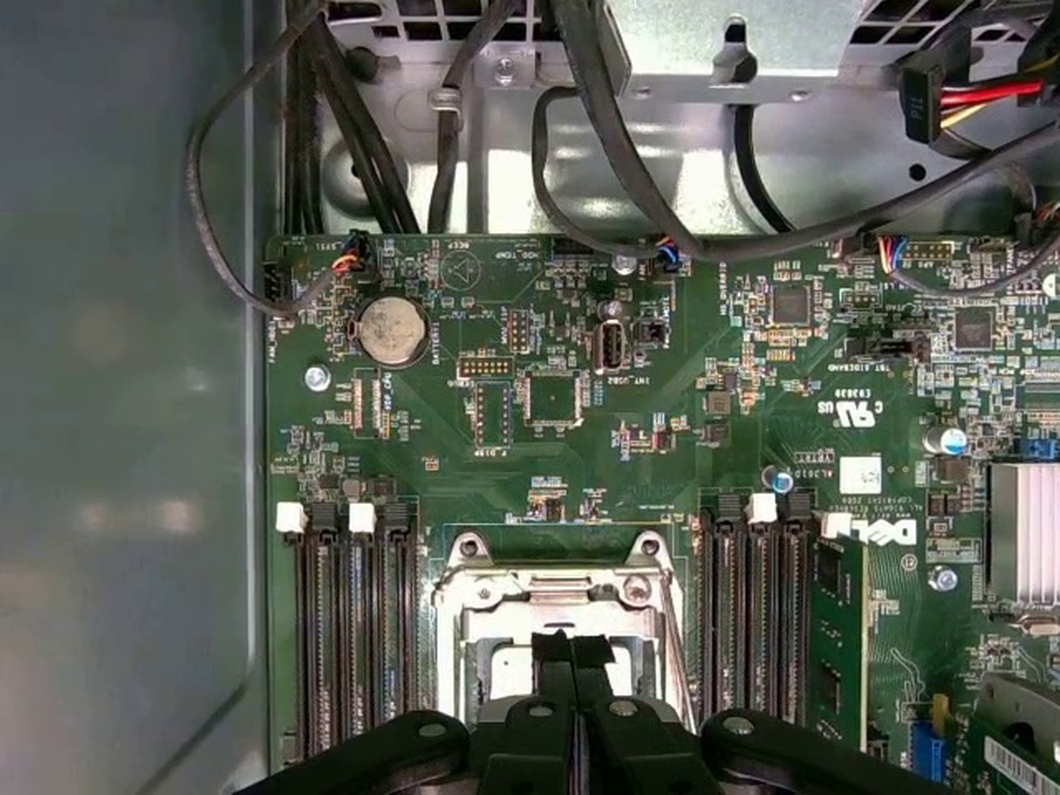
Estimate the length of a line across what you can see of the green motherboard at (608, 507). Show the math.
True size ≈ 22.5 cm
Edges: (268, 499), (989, 516)
Size in the image = √((989 - 268)² + (516 - 499)²) = 721 px
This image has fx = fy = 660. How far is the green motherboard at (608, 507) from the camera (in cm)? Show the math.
Depth = focal length · true size / size in the image = 660 · 22.5 / 721 = 20.6 cm
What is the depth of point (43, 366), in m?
0.112
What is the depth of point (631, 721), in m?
0.104
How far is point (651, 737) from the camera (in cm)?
9.8
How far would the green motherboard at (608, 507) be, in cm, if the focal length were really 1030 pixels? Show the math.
Depth = focal length · true size / size in the image = 1030 · 22.5 / 721 = 32.1 cm
